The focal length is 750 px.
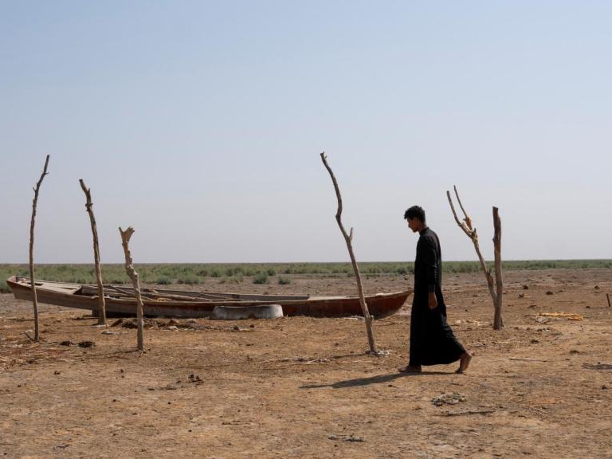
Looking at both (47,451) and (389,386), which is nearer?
(47,451)

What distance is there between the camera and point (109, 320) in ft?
47.8

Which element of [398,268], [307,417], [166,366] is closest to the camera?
[307,417]

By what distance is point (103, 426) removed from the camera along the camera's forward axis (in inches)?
228

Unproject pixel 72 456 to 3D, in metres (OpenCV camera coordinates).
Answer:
(-1.57, 1.52, 4.98)

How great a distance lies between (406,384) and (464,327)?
5.65 meters

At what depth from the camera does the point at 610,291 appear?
75.5 ft

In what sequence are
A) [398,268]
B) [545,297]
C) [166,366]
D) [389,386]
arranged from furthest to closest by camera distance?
[398,268]
[545,297]
[166,366]
[389,386]

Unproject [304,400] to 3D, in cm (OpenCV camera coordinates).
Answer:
(-1, 153, 669)

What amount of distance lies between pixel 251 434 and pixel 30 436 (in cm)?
164

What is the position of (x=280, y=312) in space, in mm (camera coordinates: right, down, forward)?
(-495, 1590, 14234)

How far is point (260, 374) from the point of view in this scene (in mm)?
8178

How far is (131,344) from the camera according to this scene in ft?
35.0

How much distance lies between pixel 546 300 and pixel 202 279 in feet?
72.4

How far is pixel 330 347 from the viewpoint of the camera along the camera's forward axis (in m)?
10.3

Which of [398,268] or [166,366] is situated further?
[398,268]

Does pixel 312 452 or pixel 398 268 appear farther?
pixel 398 268

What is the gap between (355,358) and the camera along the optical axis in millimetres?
9268

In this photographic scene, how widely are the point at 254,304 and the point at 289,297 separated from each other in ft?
6.00

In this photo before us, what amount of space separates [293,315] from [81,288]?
541cm

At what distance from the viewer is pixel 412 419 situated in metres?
5.86

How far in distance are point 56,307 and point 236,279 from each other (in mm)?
17708

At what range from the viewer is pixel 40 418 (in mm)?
6054
